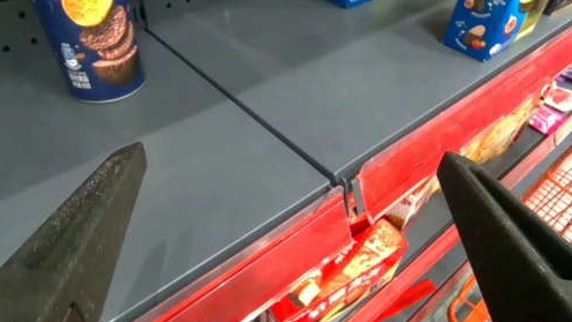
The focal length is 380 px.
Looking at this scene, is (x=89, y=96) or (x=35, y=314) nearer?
(x=35, y=314)

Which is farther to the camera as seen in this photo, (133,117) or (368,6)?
(368,6)

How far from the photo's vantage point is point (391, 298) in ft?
2.295

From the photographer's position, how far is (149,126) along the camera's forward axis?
0.269m

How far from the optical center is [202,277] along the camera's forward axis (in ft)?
0.633

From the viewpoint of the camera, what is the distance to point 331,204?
9.78 inches

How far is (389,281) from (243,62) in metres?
0.508

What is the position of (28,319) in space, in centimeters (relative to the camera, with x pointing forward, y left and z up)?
(6.2, 4.5, -2.8)

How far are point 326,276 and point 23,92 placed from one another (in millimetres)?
449

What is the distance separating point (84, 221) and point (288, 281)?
0.582ft

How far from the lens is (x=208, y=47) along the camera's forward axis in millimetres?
341

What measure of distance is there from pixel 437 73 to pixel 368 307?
1.477ft

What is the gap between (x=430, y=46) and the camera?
0.381 meters

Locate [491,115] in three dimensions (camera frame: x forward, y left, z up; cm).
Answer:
(36.6, -19.0, 4.1)

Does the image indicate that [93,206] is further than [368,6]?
No

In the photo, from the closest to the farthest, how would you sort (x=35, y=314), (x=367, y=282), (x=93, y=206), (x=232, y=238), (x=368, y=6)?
(x=35, y=314) → (x=93, y=206) → (x=232, y=238) → (x=368, y=6) → (x=367, y=282)

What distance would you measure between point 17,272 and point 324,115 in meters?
0.242

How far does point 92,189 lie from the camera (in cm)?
9.4

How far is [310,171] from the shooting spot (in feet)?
0.823

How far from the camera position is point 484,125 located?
14.19 inches

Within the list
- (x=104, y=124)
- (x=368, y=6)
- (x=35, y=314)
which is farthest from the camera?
(x=368, y=6)

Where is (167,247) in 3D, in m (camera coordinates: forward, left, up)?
(0.203, 0.066, -0.048)
